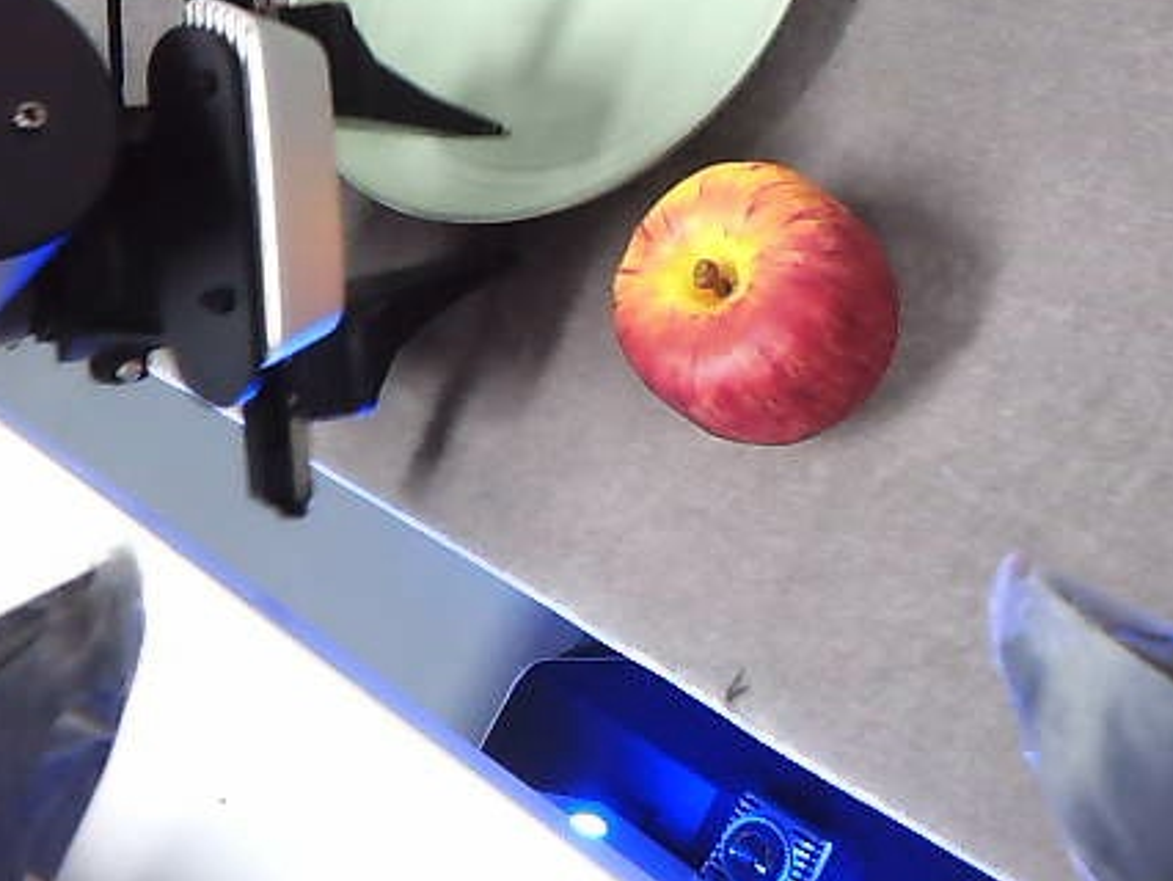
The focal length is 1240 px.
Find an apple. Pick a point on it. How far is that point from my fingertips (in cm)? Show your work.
Where the fingertips would meet: pixel (577, 590), depth ≈ 13.4 cm
Apple: pixel (755, 298), depth ≈ 29.6 cm
Ahead = object depth - fingertip depth = 29.6 - 13.4 = 16.2 cm
Right of the fingertips ≈ 4.3 cm
Down from the fingertips ≈ -3.9 cm
Straight-line distance = √(ahead² + right² + down²) = √(16.2² + 4.3² + (-3.9)²) = 17.2 cm
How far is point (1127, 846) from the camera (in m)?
0.109
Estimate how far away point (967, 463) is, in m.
0.327
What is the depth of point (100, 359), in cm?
32.2
